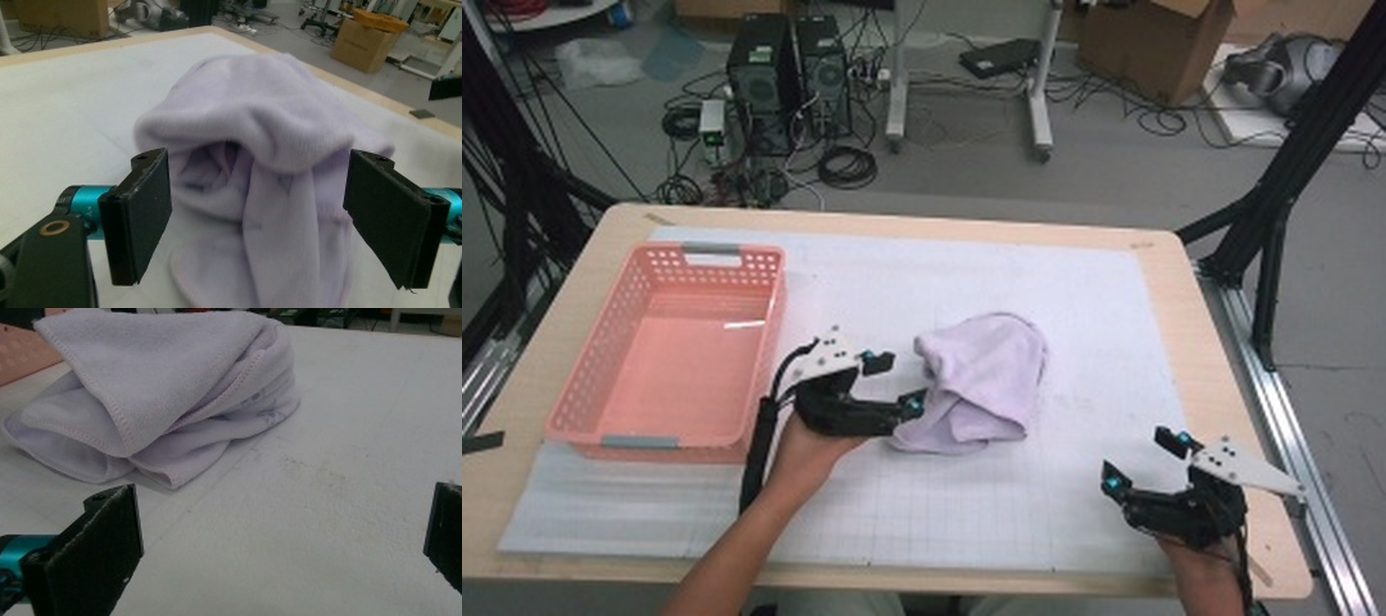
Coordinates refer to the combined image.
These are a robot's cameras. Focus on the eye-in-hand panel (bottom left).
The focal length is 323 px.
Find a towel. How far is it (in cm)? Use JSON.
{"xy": [157, 390], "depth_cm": 18.5}
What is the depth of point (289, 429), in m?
0.25
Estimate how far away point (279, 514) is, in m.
0.18
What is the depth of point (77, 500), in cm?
21.2
